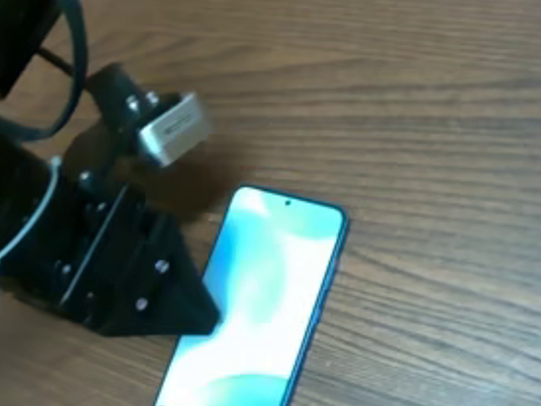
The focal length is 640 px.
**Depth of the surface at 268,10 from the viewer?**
Around 44.2cm.

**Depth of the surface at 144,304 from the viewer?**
Around 30.8cm.

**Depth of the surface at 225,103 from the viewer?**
Around 42.7cm.

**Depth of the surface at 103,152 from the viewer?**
Around 31.6cm.

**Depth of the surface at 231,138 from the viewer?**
Around 41.7cm.

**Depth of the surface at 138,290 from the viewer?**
Around 30.3cm.

